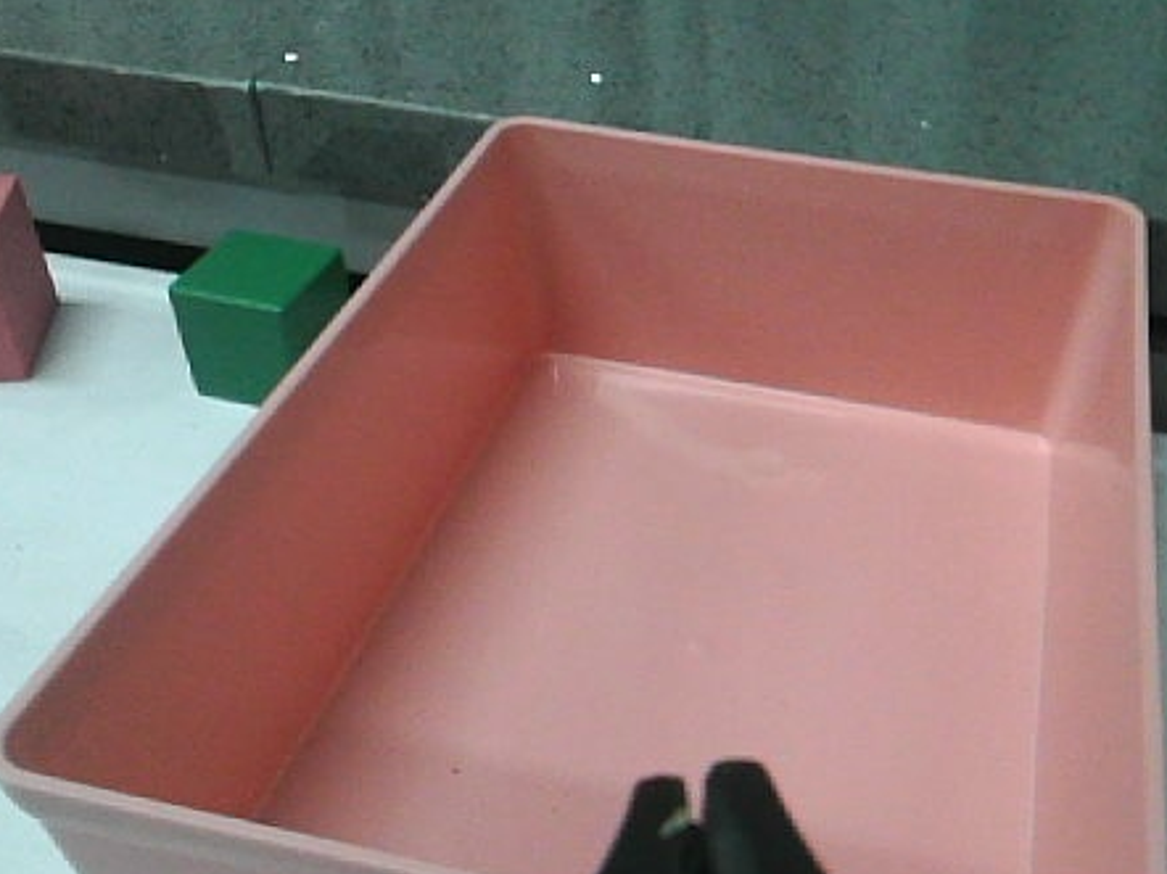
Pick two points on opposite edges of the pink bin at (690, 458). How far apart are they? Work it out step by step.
Real size: about 24.2 cm
Opposite edges: (131, 569), (1154, 636)
Apparent size = sqrt((1154 - 131)^2 + (636 - 569)^2) = 1025 px
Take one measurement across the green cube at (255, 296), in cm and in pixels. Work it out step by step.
Real size: about 6.9 cm
Opposite edges: (191, 372), (304, 240)
Apparent size = sqrt((304 - 191)^2 + (372 - 240)^2) = 174 px
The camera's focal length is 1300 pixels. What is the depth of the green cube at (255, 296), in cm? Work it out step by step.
Distance = focal length * real size / apparent size = 1300 * 6.9 / 174 = 51.6 cm
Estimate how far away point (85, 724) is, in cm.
29.6
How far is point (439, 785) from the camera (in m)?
0.383
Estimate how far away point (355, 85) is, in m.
0.521
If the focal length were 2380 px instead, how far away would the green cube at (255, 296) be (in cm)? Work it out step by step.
Distance = focal length * real size / apparent size = 2380 * 6.9 / 174 = 94.4 cm
